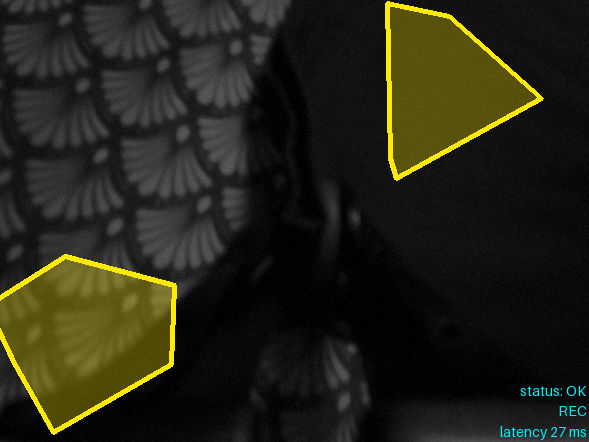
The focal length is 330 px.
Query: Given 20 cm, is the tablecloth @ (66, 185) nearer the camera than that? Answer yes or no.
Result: Yes
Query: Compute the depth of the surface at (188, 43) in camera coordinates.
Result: ~12.3 cm
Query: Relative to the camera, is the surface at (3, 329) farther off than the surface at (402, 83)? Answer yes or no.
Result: No
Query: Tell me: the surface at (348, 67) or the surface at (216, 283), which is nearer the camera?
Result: The surface at (216, 283)
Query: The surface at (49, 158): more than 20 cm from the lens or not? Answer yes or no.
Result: No
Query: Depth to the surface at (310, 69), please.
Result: ~12.8 cm
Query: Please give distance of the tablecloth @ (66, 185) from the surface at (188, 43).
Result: ~6.4 cm
